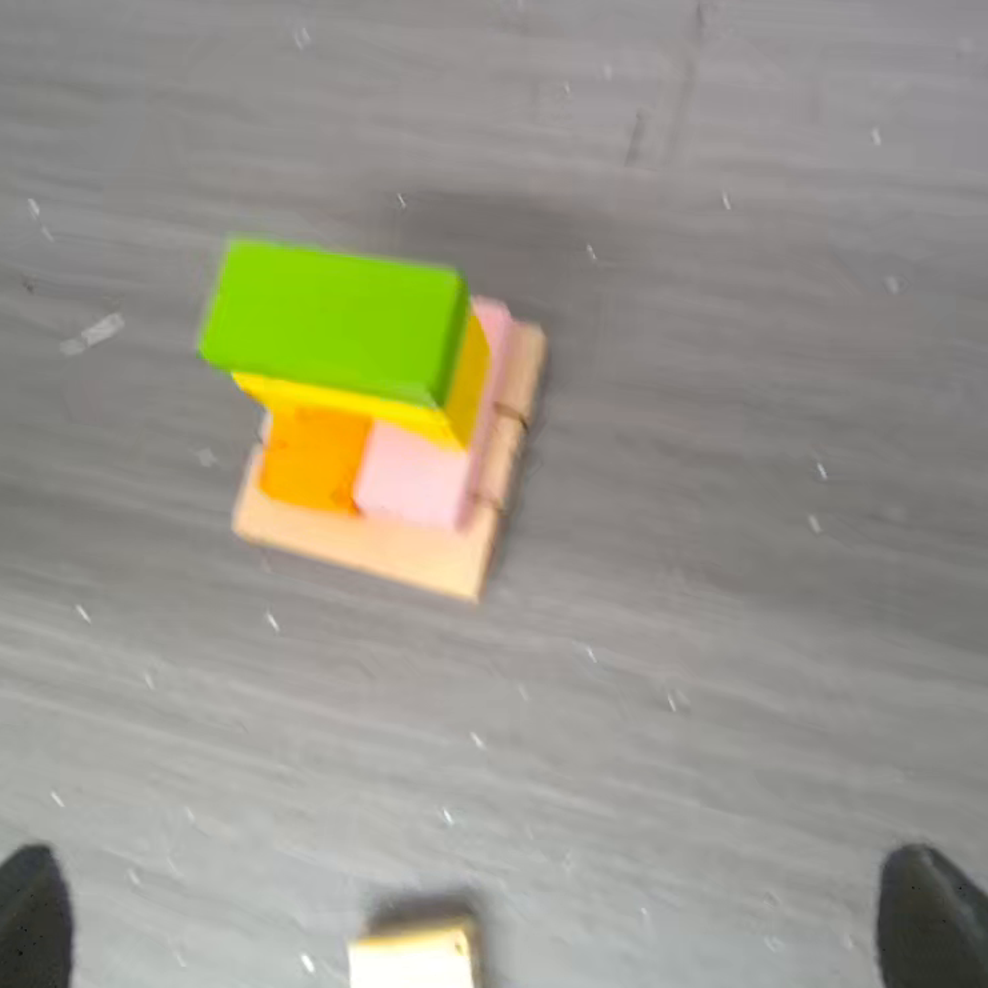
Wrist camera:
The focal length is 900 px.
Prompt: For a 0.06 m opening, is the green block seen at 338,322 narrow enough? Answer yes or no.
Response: Yes

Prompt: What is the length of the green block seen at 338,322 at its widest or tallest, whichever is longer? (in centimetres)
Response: 6.2 cm or so.

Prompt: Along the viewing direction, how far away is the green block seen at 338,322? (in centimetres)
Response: It's 21.0 cm away.

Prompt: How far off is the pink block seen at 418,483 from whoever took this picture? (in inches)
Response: Approximately 9.5 in.

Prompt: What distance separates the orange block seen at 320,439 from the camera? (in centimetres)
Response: I'd estimate 24.9 cm.

